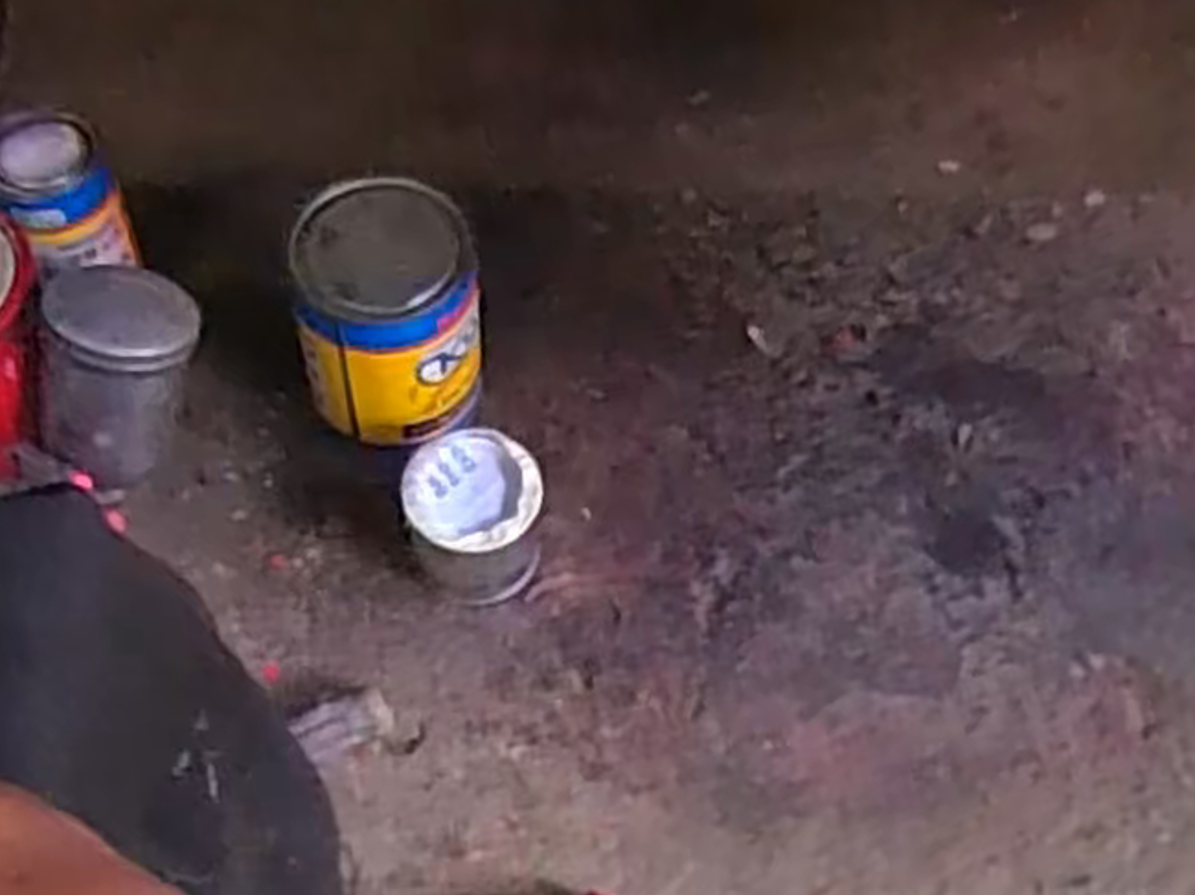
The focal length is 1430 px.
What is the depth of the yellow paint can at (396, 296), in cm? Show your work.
Opposite edges: (384, 175), (384, 448)
Physical size: about 16.0 cm
Apparent size = 448 - 175 = 273 px
Depth = focal length * physical size / apparent size = 1430 * 16.0 / 273 = 83.8 cm
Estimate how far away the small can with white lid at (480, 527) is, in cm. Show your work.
Opposite edges: (472, 424), (472, 605)
Physical size: about 10.2 cm
Apparent size = 605 - 424 = 181 px
Depth = focal length * physical size / apparent size = 1430 * 10.2 / 181 = 80.6 cm
